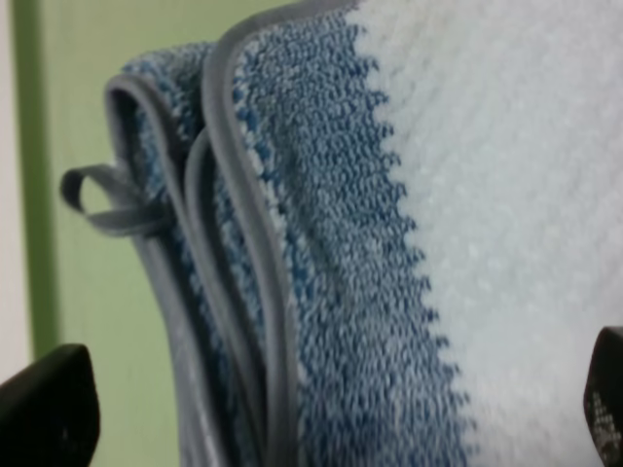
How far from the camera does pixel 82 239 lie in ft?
0.782

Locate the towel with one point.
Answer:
(467,224)

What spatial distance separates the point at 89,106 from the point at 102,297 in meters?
0.077

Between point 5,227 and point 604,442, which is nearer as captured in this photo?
point 604,442

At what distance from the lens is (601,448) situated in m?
0.094

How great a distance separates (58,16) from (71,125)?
0.151 ft

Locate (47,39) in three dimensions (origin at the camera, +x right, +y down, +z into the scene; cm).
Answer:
(-11.1, -8.2, 24.5)

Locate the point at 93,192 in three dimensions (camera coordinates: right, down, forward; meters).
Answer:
(-0.088, -0.018, 0.235)

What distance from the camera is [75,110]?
24.1cm

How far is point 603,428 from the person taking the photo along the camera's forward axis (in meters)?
0.092

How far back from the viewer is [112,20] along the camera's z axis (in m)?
0.239

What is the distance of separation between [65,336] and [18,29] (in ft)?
0.424

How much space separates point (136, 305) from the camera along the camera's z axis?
23.2 cm

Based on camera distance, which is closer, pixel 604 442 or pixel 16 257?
pixel 604 442

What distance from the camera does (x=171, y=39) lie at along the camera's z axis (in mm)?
232

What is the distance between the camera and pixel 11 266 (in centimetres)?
24.5
